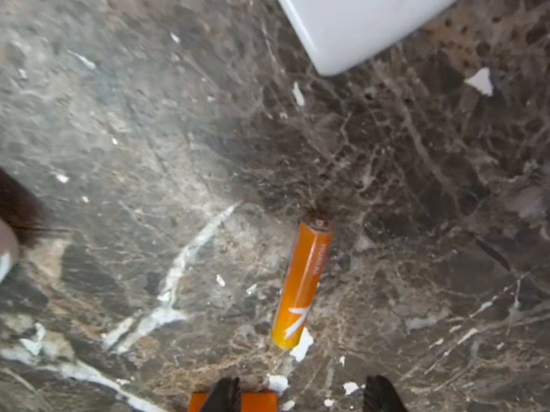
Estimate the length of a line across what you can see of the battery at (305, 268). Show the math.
Real size ≈ 4.4 cm
Edges: (282, 347), (321, 214)
Apparent size = sqrt((321 - 282)^2 + (347 - 214)^2) = 139 px
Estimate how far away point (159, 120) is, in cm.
11.4
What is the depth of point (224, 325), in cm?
14.0
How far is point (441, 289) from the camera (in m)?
0.137
